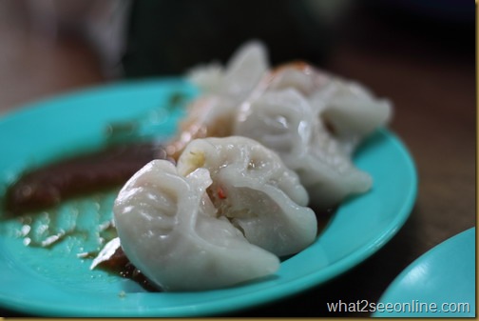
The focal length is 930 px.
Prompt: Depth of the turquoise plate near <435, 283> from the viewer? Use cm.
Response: 37.3

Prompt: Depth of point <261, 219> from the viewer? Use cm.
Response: 41.8

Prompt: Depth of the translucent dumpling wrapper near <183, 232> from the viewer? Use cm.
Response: 38.7

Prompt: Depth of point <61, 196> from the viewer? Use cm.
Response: 51.7

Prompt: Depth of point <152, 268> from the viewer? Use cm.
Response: 38.6

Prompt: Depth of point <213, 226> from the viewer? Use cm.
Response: 39.9

